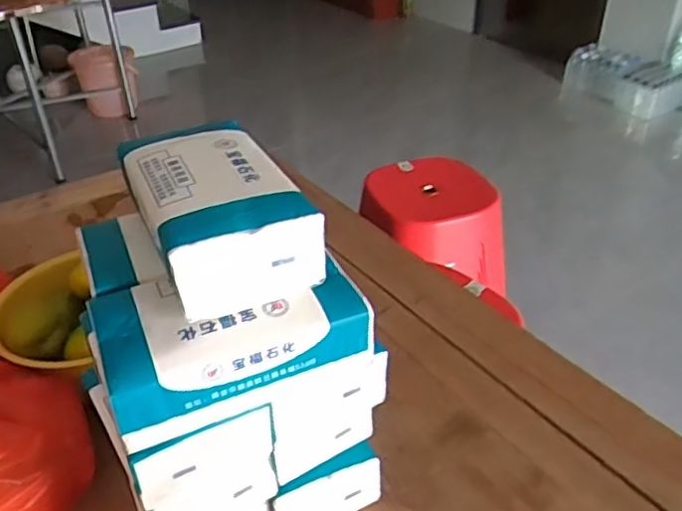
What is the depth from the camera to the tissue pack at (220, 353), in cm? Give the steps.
Opposite edges: (99, 380), (369, 302)
Actual size across the view ~ 17.6 cm
Apparent size = sqrt((369 - 99)**2 + (380 - 302)**2) = 281 px
Focal length ~ 630 px
Distance = focal length * actual size / apparent size = 630 * 17.6 / 281 = 39.5 cm
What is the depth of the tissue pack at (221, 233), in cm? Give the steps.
Opposite edges: (193, 127), (269, 301)
Actual size across the view ~ 12.3 cm
Apparent size = sqrt((269 - 193)**2 + (301 - 127)**2) = 190 px
Distance = focal length * actual size / apparent size = 630 * 12.3 / 190 = 40.8 cm
